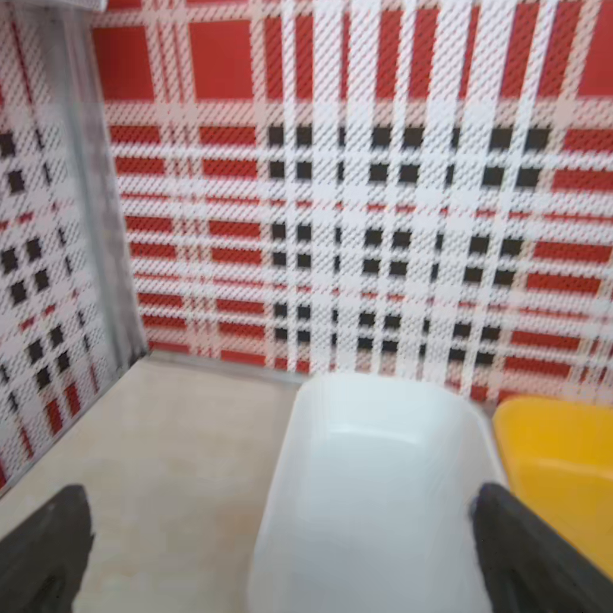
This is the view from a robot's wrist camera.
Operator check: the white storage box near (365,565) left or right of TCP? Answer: right
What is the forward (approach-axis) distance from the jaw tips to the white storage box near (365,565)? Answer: about 11.0 centimeters
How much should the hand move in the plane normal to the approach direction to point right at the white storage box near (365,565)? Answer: 6.6 centimeters to the right and 22.2 centimeters down
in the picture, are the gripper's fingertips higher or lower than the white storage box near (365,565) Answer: higher
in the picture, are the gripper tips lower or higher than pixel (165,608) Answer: higher
